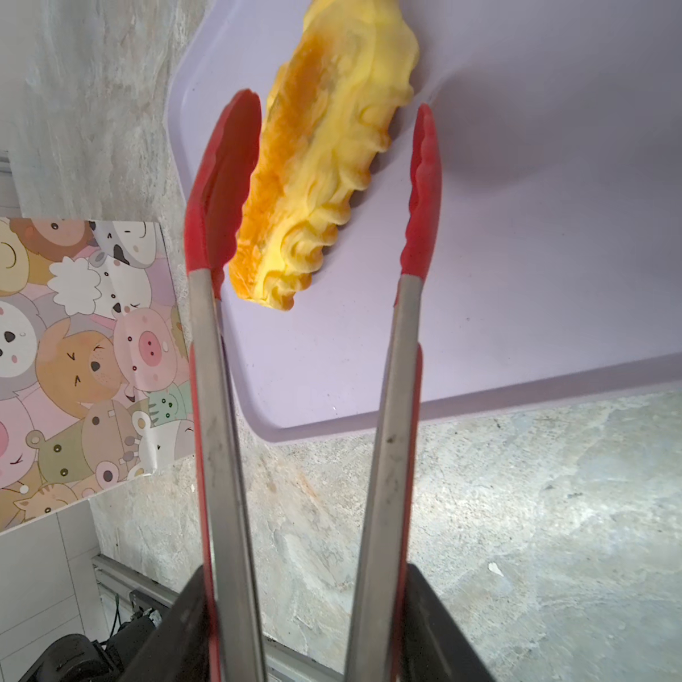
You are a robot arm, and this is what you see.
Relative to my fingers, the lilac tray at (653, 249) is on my right.
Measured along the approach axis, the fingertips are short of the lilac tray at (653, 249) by 7.2 cm.
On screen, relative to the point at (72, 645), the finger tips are higher.
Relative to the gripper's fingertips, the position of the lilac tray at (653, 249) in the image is higher.
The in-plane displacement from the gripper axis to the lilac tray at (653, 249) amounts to 12.1 cm to the right and 6.3 cm up.
